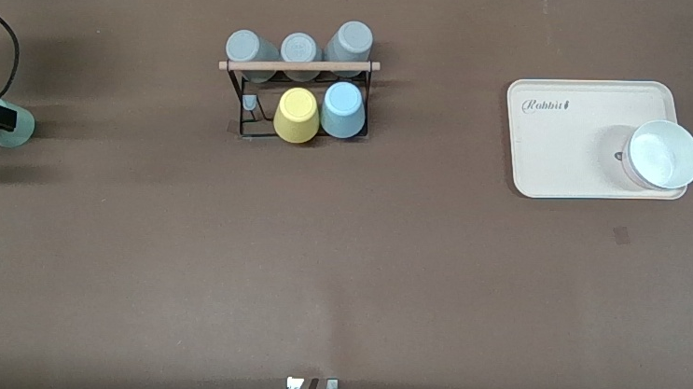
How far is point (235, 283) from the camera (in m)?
1.023
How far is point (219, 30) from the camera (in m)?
1.180
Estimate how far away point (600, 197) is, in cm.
106.5
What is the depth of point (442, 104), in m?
1.124
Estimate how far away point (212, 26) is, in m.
1.181
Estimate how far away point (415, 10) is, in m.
1.188
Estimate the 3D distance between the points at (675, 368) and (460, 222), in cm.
40.4
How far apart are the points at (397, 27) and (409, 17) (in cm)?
3.4
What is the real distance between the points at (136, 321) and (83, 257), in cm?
14.3
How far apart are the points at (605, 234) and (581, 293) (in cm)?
11.2
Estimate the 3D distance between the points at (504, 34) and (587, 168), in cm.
29.3
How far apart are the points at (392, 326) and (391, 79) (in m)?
0.438
